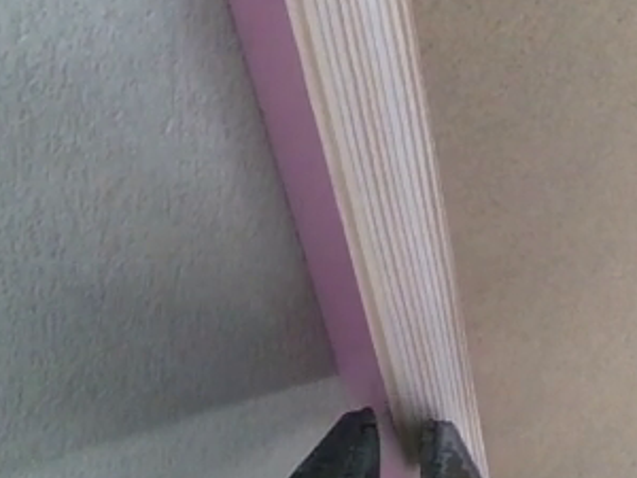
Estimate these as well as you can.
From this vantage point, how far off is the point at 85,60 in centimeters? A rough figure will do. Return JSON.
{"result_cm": 12}
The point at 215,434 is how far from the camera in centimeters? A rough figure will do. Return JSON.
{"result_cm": 15}
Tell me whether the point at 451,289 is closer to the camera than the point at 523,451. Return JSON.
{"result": true}
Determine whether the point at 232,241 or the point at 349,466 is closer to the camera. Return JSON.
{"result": "point at 349,466"}
